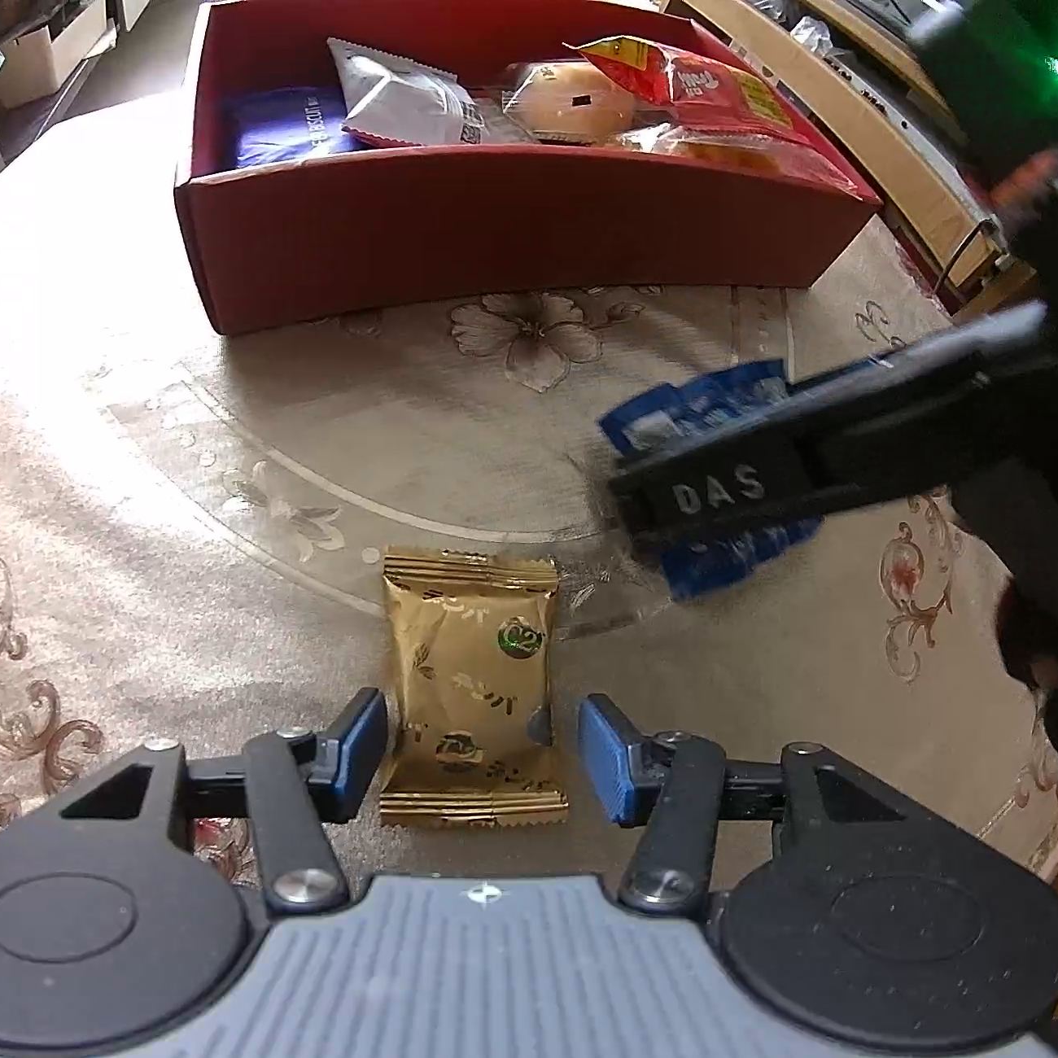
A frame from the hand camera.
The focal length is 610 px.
1. Would sliding the blue packet seen at (x=665, y=413) rightward in the image start closing the horizontal gap to the white packet seen at (x=398, y=101)?
no
2. If the image were spun a whole turn in its own plane, would the blue packet seen at (x=665, y=413) lie to the left or right of the white packet seen at (x=398, y=101)?
right
3. If rows were numbered upward starting from the bottom edge, which of the blue packet seen at (x=665, y=413) or the white packet seen at (x=398, y=101) would be in a lower-numbered row?
the blue packet
